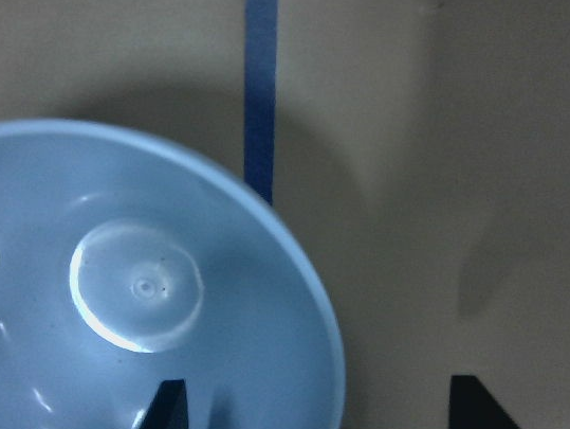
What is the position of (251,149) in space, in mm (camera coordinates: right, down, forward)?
(-11, -22, 164)

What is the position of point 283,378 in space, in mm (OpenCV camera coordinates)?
(0, 51, 153)

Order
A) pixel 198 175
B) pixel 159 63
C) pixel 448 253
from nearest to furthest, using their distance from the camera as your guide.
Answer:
pixel 198 175, pixel 159 63, pixel 448 253

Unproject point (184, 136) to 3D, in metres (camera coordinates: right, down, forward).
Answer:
(-0.033, -0.026, 0.163)

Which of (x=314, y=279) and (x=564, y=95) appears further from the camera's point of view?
(x=564, y=95)

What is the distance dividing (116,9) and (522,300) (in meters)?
0.171

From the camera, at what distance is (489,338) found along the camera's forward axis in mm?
187

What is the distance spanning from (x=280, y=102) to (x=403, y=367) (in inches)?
4.40

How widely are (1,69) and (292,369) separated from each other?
13.3cm

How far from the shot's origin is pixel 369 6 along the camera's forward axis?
0.488 ft

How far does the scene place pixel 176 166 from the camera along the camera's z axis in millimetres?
140

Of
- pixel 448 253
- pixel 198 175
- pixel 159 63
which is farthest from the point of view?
pixel 448 253

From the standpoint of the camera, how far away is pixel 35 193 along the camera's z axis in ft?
0.477

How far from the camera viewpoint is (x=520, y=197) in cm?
16.8

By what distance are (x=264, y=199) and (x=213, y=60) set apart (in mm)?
48

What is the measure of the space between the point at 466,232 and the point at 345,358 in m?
0.066

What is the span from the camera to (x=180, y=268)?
0.174 m

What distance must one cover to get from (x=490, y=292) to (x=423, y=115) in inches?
2.79

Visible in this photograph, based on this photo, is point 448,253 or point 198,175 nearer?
point 198,175

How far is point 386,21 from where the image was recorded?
150 millimetres

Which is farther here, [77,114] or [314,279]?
[77,114]

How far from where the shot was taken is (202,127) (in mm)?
161

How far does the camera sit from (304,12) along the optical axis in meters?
0.149
